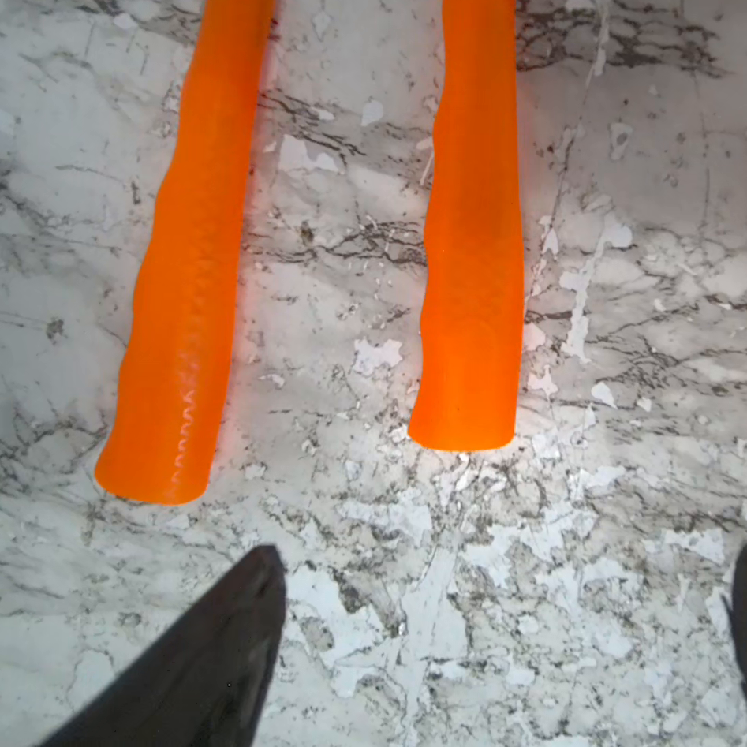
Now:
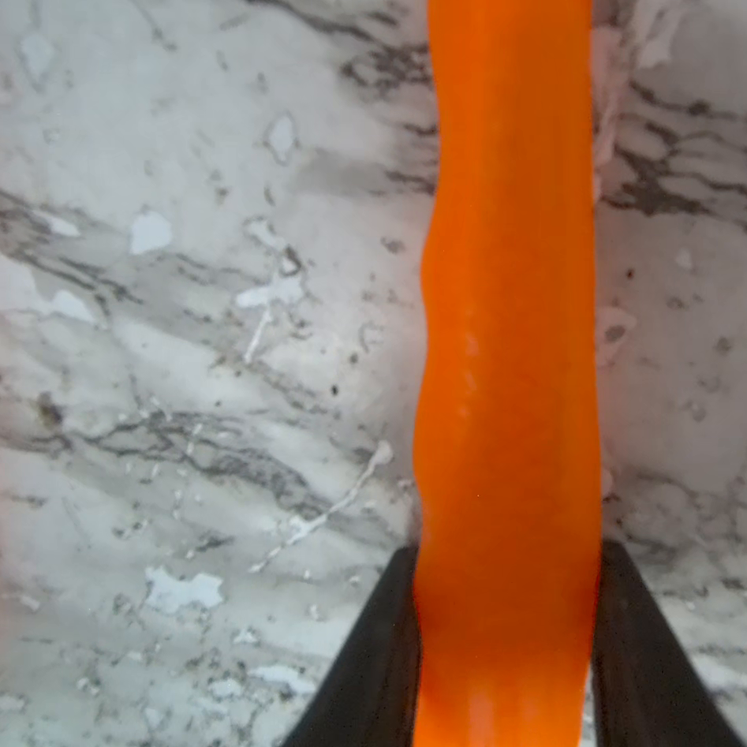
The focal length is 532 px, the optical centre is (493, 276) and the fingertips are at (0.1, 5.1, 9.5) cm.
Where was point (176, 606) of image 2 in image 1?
[372, 368]
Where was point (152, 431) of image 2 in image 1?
[365, 238]
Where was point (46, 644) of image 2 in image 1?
[285, 413]
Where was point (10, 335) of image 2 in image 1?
[289, 185]
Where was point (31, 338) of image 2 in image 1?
[301, 186]
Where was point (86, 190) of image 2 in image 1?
[340, 92]
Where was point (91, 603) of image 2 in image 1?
[318, 374]
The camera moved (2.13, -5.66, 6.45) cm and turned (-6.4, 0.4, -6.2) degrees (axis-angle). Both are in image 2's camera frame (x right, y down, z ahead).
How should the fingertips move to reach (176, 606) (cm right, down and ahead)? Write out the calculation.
Same point in image 1: (372, 368)
Lens distortion: small
With the camera's turn undone = (372, 368) rotated by (6.4, -0.4, 6.2) degrees = (364, 294)
Shift in y = 294 − 606 = -312 px
Pixels from centre = 294 − 276 = 18 px
Depth = (focal length × move down − pixels from centre × move ahead) / shift = (532 × (-5.66) − 18 × 6.45) / (-312) = (-3011.12 − 116.1) / (-312) = -3127.22 / (-312) = 10.0 cm
Right of the camera ≈ -6.0 cm
Down from the camera ≈ 5.8 cm
Offset = (right, down, depth) − fingertips = (-6.0, 5.8, 10.0) − (0.1, 5.1, 9.5) = (-6.1, 0.7, 0.5) cm
Between the fingers? no
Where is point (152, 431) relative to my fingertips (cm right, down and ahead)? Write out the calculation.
Same point in image 1: (365, 238)
Lens distortion: small
With the camera's turn undone = (365, 238) rotated by (6.4, -0.4, 6.2) degrees = (367, 163)
Shift in y = 163 − 431 = -268 px
Pixels from centre = 163 − 276 = -113 px
Depth = (focal length × move down − pixels from centre × move ahead) / shift = (532 × (-5.66) − (-113) × 6.45) / (-268) = (-3011.12 − (-728.85)) / (-268) = -2282.27 / (-268) = 8.5 cm
Right of the camera ≈ -5.5 cm
Down from the camera ≈ 2.3 cm
Offset = (right, down, depth) − fingertips = (-5.5, 2.3, 8.5) − (0.1, 5.1, 9.5) = (-5.6, -2.8, -1.0) cm
Between the fingers? no
